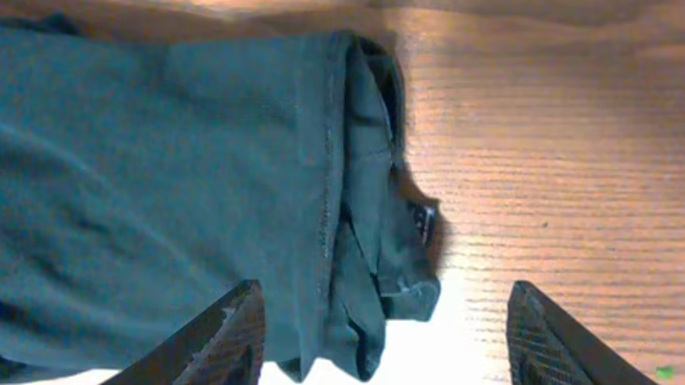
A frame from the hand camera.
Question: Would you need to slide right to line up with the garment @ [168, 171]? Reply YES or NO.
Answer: NO.

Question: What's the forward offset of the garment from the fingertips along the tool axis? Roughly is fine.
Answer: Roughly 9 centimeters.

